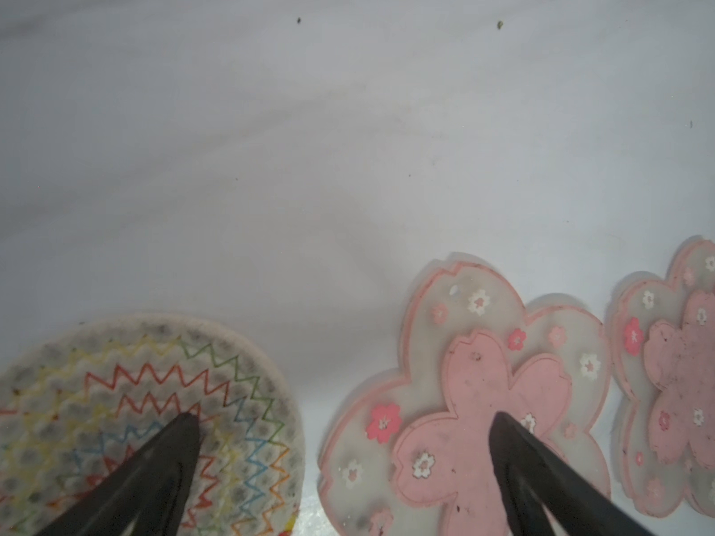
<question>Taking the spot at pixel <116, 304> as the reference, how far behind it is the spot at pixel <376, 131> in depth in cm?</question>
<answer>approx. 3.0cm</answer>
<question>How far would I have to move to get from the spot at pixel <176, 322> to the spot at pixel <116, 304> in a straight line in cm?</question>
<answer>approx. 1.9cm</answer>
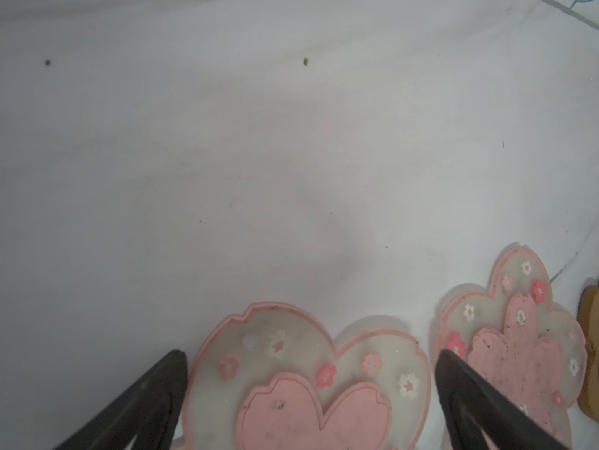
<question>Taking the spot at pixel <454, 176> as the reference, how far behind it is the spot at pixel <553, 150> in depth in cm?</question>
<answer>approx. 3.9cm</answer>
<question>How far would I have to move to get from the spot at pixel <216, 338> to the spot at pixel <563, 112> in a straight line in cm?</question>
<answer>approx. 30.2cm</answer>
